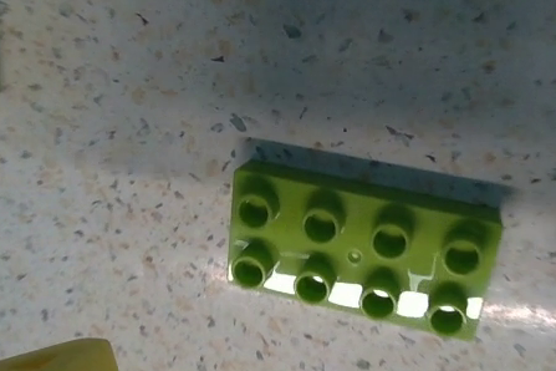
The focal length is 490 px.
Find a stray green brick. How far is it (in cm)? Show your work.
Pixel: (398, 257)
Opposite edges: (231, 224), (488, 276)
Span in pixels = √((488 - 231)² + (276 - 224)²) = 262 px
True span ≈ 6.2 cm
Distance from the camera = focal length · true span / span in pixels = 490 · 6.2 / 262 = 11.6 cm
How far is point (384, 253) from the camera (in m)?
0.109
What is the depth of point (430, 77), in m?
0.109
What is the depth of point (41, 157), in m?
0.137
